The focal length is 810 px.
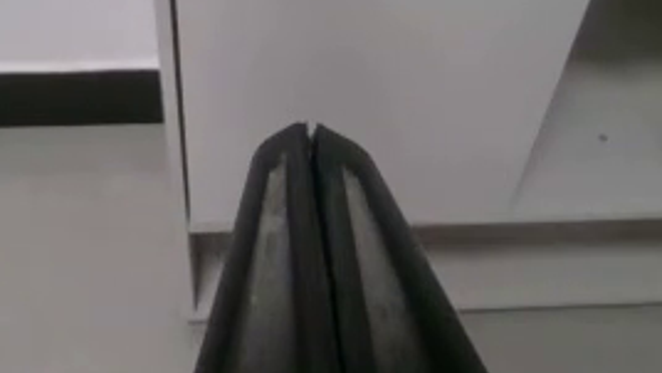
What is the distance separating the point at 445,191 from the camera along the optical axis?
1.590ft

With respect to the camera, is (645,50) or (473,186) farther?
(645,50)

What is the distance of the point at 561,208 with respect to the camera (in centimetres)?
53.1

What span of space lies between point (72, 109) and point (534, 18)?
0.406m

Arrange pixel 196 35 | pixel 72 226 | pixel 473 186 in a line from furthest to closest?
pixel 72 226 → pixel 473 186 → pixel 196 35

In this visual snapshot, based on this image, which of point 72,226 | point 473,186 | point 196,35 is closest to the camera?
point 196,35

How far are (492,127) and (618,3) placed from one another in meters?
0.262

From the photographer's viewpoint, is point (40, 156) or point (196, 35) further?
point (40, 156)

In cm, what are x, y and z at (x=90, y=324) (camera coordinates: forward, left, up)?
(56.3, 17.5, -10.0)

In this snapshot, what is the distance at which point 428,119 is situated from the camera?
1.443 feet

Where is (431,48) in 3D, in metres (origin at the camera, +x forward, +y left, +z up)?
(0.404, -0.048, 0.068)

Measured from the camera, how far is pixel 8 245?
0.592 meters

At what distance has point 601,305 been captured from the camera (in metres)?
0.630

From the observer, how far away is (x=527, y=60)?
0.418 metres

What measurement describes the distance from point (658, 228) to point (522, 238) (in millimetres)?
108

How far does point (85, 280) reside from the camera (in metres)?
0.583

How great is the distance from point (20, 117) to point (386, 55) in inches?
14.95

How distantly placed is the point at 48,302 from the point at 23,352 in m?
0.041

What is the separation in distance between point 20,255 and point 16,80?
0.145 metres

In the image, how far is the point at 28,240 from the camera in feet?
1.957

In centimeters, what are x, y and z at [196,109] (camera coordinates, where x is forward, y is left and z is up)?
(41.2, 7.2, 4.0)

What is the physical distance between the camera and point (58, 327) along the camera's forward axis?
559 millimetres
